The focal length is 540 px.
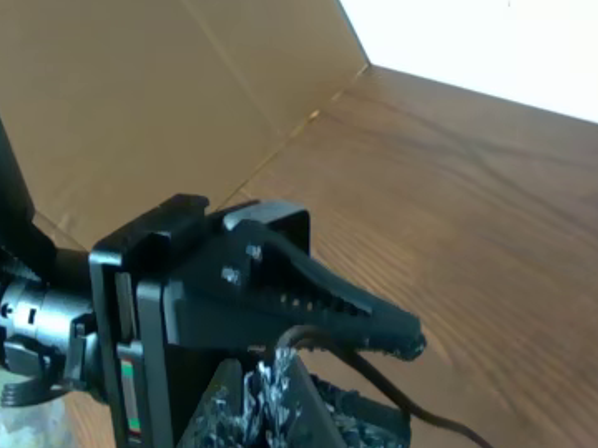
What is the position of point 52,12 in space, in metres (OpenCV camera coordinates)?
(-0.334, -0.287, 0.692)

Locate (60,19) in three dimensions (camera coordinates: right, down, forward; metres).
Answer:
(-0.326, -0.281, 0.700)

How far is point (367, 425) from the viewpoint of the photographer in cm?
19.1

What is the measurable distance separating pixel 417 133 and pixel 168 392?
0.73m

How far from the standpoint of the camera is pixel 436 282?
2.183 ft

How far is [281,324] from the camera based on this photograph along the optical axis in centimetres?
16.2

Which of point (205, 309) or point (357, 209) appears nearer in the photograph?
point (205, 309)

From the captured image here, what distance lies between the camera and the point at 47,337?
0.617ft

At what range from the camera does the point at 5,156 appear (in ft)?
0.63

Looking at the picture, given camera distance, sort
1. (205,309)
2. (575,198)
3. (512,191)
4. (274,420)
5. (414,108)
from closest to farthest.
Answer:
(274,420), (205,309), (575,198), (512,191), (414,108)

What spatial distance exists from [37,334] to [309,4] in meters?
0.83

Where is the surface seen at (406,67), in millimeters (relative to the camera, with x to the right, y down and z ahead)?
(181, -270, 940)

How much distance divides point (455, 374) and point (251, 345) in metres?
0.47

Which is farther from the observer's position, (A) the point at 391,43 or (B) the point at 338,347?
(A) the point at 391,43

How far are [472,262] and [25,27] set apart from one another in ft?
2.13

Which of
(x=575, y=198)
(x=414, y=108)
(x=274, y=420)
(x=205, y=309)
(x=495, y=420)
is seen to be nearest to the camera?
(x=274, y=420)

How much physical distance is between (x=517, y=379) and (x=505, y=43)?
1.376 ft

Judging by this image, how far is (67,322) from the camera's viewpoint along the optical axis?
0.19m

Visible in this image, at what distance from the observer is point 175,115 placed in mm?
854

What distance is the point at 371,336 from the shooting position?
0.17 meters

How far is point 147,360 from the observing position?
0.17 meters

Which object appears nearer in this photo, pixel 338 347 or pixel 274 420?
pixel 274 420

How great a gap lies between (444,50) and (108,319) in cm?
77.0
